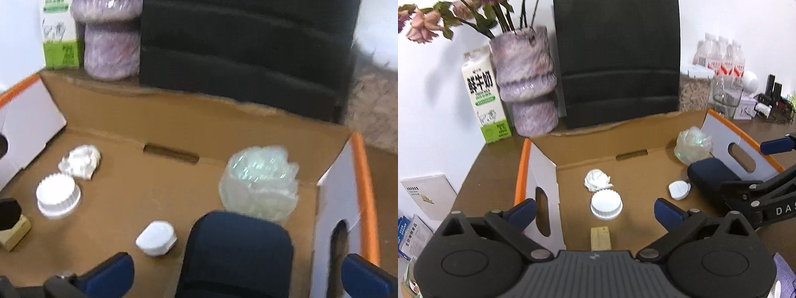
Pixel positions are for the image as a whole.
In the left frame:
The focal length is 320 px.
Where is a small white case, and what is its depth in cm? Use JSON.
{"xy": [156, 238], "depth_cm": 22.4}
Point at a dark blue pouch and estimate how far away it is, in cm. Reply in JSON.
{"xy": [236, 269], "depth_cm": 19.2}
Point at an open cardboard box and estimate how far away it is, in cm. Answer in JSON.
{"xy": [162, 171], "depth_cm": 29.4}
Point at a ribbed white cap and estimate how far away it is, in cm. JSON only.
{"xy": [57, 196], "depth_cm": 23.6}
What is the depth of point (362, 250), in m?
0.17
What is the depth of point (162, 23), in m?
0.35
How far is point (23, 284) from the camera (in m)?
0.19
